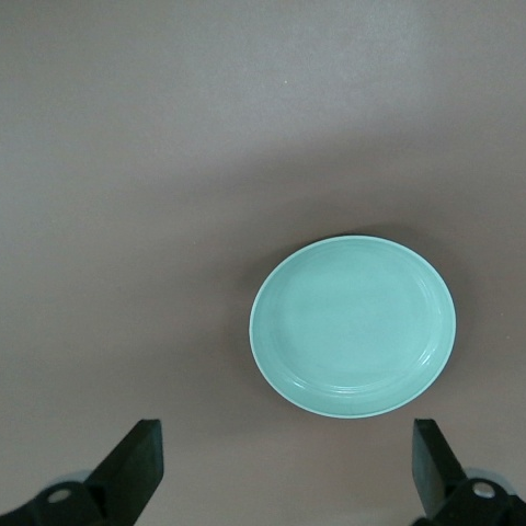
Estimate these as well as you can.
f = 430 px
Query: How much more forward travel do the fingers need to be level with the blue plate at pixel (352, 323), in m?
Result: Roughly 0.262 m.
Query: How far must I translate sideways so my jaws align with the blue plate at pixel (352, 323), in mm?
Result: Right by 46 mm.
